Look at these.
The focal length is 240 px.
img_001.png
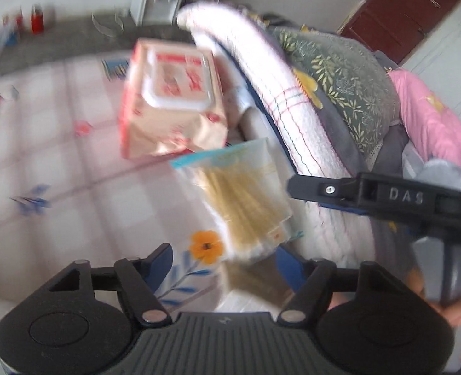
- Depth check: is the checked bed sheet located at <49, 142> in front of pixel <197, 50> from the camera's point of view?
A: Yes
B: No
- A
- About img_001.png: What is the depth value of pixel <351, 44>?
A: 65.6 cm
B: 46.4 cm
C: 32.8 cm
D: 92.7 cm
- B
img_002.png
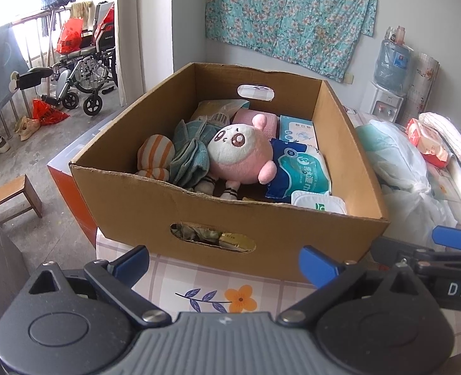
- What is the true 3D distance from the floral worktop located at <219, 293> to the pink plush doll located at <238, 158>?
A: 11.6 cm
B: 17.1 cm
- B
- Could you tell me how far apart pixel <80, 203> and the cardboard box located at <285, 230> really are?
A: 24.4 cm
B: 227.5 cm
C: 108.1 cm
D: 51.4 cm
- D
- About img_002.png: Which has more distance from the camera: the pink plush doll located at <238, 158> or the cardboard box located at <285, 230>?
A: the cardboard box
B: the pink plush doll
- B
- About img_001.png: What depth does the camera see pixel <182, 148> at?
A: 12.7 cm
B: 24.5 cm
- B
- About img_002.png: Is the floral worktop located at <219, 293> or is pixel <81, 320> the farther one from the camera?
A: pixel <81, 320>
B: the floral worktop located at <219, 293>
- B
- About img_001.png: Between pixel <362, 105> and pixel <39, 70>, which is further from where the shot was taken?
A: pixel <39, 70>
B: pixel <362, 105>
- B
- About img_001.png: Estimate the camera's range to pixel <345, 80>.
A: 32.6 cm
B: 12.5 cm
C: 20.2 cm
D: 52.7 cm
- A
